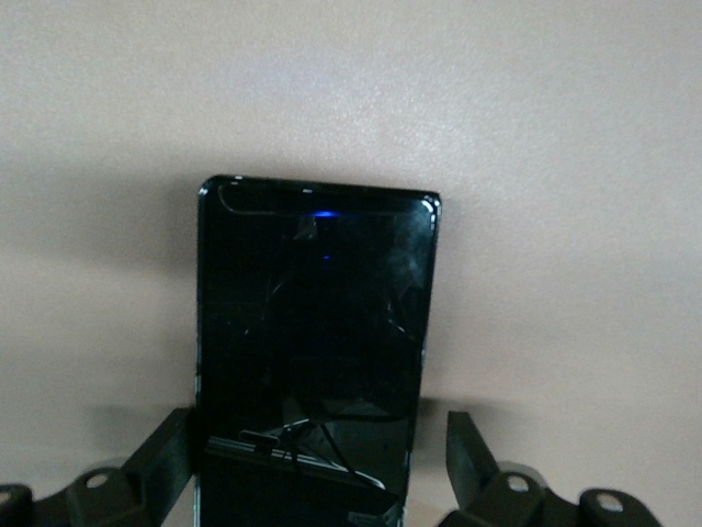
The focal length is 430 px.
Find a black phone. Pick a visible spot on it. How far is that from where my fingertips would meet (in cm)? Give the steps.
Where the fingertips would meet: at (325, 419), depth ~ 16.4 cm
Black phone: at (315, 271), depth ~ 12.5 cm
Forward = object depth - fingertip depth = 12.5 - 16.4 = -3.9 cm
Right of the fingertips ~ 0.0 cm
Down from the fingertips ~ -5.8 cm
Distance = sqrt(forward**2 + right**2 + down**2) = sqrt((-3.9)**2 + 0.0**2 + (-5.8)**2) = 7.0 cm
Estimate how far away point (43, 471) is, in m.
0.150
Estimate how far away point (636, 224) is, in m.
0.141
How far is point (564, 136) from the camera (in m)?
0.134
